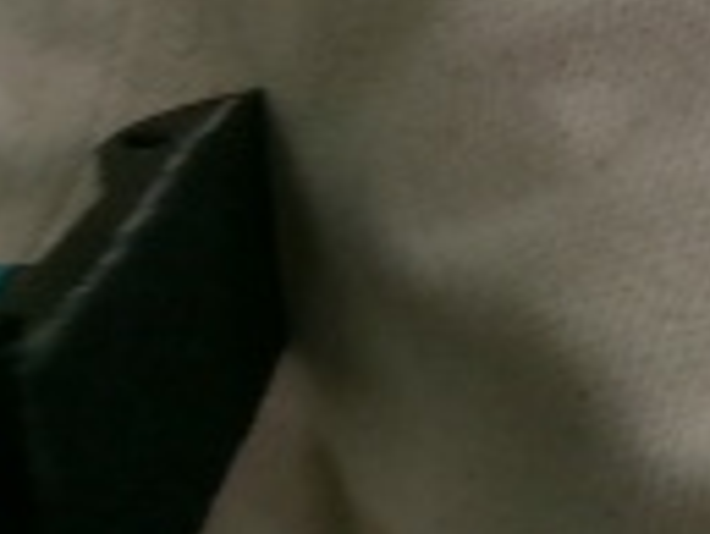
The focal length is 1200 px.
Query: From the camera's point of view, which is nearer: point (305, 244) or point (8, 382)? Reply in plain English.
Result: That would be point (8, 382).
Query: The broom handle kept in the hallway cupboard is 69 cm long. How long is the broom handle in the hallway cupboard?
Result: 69 cm
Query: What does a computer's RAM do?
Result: It temporarily holds the data and programs the computer is currently using.
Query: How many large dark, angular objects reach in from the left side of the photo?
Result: There is one.
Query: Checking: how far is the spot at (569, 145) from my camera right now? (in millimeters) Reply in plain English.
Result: The camera is 73 mm from the spot at (569, 145).
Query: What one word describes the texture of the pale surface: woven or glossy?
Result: Woven
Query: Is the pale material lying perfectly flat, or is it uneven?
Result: It is uneven, with soft folds and dips.
